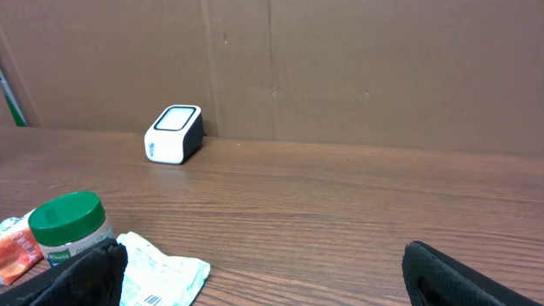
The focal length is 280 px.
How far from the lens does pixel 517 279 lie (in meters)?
0.295

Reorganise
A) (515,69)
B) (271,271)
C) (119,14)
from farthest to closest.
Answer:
(119,14) > (515,69) > (271,271)

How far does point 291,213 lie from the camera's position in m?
0.412

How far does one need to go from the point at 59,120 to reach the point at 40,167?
12.35 inches

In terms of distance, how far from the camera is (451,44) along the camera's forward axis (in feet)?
1.617

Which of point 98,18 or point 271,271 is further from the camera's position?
point 98,18

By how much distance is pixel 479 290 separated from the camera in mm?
66

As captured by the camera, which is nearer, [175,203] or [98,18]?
[175,203]

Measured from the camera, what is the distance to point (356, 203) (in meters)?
0.426

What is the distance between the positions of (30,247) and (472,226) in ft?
1.846

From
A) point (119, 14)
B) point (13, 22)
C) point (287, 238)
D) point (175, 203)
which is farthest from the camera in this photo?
point (13, 22)

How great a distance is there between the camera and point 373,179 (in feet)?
1.592

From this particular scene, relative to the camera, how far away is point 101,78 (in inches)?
28.47

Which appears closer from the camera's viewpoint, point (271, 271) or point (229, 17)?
point (271, 271)

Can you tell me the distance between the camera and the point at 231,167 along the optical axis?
0.548 metres

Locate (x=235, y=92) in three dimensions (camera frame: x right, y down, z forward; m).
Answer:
(-0.083, -0.139, 0.639)

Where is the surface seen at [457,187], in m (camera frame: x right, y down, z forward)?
(0.301, 0.055, 0.453)

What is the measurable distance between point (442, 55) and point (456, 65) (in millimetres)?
31

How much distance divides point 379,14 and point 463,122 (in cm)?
26.4

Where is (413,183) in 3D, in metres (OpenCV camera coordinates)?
(0.237, 0.051, 0.469)

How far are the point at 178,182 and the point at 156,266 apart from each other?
0.218 metres

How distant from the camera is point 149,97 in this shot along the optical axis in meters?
0.707

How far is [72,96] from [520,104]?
1.049m
